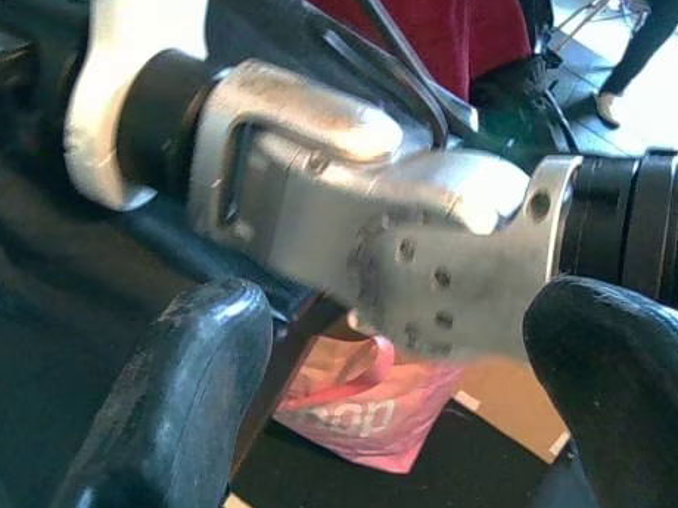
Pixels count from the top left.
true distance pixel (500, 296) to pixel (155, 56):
125 mm
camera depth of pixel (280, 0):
358 mm
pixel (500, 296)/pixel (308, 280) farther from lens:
pixel (308, 280)
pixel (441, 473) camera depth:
906 mm
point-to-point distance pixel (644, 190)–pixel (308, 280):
97 mm
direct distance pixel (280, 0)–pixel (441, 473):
756 mm
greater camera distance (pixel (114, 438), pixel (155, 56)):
pixel (155, 56)
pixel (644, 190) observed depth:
143 mm
